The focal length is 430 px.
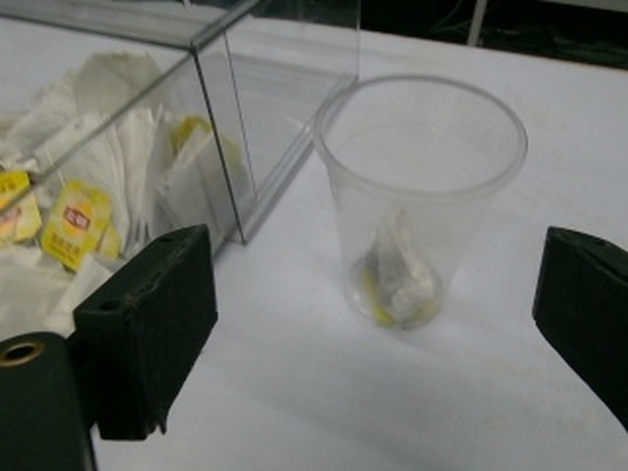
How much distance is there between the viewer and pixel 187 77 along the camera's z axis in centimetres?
15.8

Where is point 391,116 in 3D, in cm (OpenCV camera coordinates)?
(3.2, -4.8, 17.1)

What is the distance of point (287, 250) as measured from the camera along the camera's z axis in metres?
0.232

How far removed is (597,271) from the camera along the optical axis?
75mm

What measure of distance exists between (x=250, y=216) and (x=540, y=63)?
290 mm

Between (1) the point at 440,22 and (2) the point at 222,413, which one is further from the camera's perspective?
(1) the point at 440,22

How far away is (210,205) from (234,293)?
1.82 inches

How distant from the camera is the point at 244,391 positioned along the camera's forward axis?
18.4 centimetres

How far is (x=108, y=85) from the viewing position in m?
0.190

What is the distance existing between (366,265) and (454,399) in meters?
0.069

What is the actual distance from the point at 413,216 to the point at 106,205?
123 mm

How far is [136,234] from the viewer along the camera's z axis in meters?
0.177

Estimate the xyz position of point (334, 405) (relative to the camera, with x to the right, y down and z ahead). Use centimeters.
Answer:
(0.9, 7.1, 17.8)

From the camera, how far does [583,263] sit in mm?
78

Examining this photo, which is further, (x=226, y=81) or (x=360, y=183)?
(x=226, y=81)

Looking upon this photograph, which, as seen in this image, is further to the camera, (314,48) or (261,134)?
(314,48)

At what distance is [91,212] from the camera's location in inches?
6.92

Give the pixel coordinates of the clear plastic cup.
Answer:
[420, 185]
